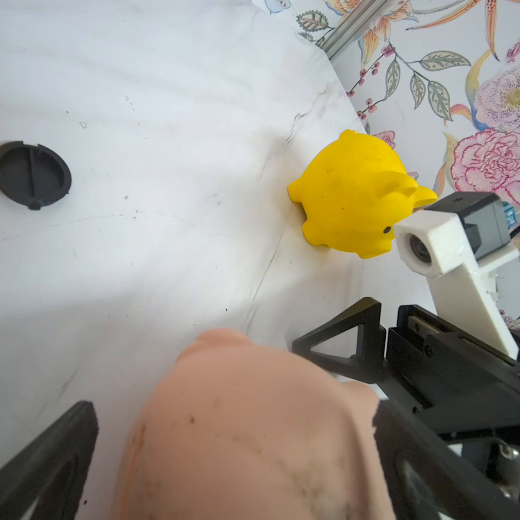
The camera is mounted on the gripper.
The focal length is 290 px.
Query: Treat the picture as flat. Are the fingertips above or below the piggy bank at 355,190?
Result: below
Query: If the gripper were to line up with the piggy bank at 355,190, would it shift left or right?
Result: right
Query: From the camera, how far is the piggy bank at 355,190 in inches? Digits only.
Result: 10.3
